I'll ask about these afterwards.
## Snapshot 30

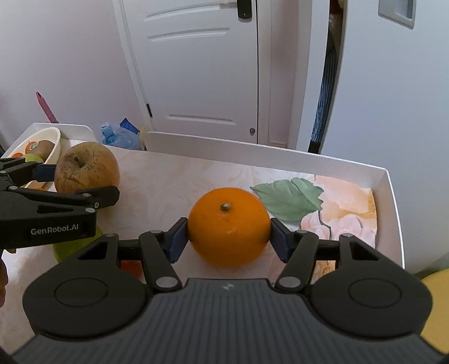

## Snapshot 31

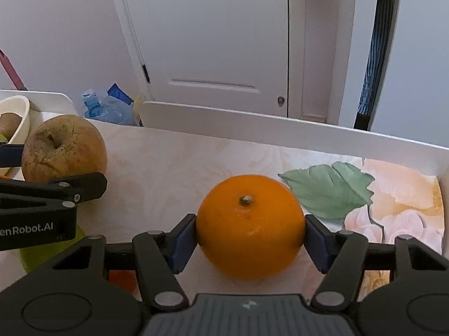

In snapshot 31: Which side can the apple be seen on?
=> Left.
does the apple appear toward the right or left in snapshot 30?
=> Left.
